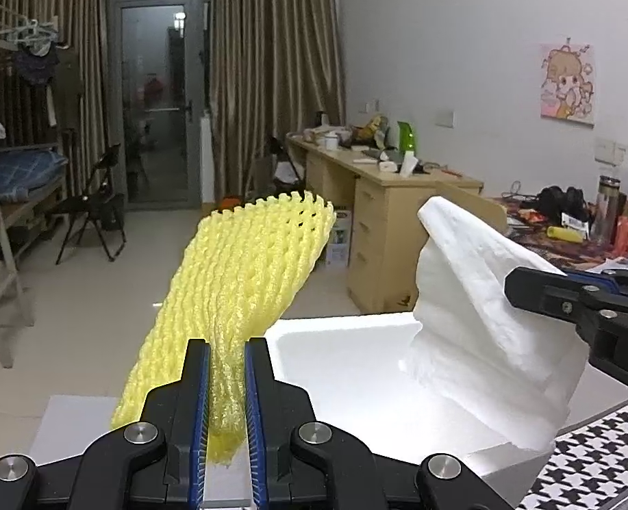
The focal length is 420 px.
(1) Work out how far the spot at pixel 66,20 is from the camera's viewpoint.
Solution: 2.71 meters.
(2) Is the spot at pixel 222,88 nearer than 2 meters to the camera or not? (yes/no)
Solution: No.
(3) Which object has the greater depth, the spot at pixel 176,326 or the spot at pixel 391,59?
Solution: The spot at pixel 391,59.
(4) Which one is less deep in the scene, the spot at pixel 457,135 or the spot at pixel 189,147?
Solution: The spot at pixel 457,135.
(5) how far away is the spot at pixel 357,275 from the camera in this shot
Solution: 2.25 meters.
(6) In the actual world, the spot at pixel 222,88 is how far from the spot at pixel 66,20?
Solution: 1.53 meters.
